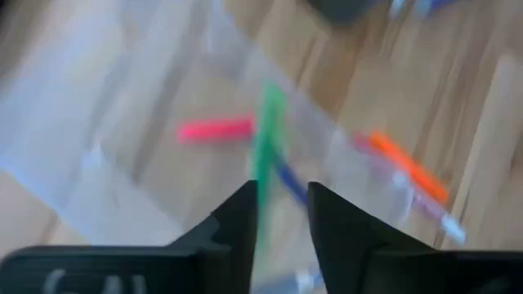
(1) How close are the fingertips to the green marker @ (265, 135), distance-wise? Reply in plain English.
Solution: That's about 11.4 centimetres.
